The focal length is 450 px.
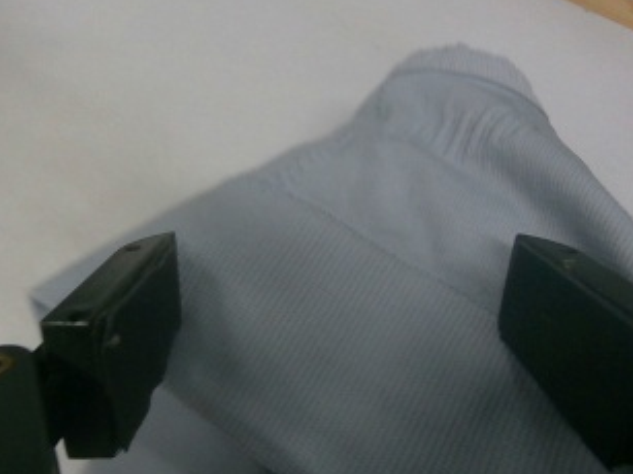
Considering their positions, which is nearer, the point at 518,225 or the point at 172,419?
the point at 172,419

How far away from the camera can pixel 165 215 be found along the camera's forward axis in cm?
18.2

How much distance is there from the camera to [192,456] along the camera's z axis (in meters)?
0.142

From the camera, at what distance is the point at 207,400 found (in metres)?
0.121

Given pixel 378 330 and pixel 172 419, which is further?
pixel 172 419

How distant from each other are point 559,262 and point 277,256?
0.082m

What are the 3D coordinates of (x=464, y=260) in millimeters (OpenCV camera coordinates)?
(52, 8, 160)

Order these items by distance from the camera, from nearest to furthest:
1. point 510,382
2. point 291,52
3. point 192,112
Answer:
point 510,382 → point 192,112 → point 291,52

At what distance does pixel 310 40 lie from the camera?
0.850 ft

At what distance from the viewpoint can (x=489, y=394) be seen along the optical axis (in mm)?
111

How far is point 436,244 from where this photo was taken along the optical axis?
0.166m

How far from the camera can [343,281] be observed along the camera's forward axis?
13.8cm

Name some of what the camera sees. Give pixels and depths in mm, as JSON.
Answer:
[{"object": "folded pale-blue knit garment", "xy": [436, 332], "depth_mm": 126}]

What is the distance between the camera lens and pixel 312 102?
0.235 metres

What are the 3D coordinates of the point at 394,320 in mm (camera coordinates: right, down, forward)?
(22, 24, 129)

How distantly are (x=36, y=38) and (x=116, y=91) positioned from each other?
0.056m

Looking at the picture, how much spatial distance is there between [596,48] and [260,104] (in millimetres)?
237

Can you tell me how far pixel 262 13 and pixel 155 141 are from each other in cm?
11.5
